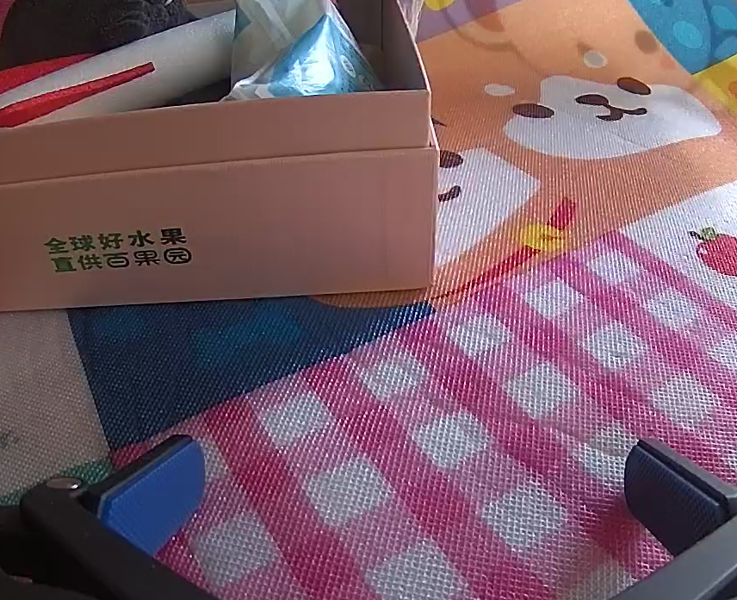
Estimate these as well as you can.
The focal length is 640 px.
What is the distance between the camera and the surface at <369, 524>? around 0.14 metres
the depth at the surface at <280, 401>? around 0.18 metres
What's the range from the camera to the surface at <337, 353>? around 0.19 metres
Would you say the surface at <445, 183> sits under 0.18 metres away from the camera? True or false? false
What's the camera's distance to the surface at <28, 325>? around 0.20 metres
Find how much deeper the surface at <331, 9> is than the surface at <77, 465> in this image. around 0.06 metres
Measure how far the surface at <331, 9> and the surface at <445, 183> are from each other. around 0.09 metres
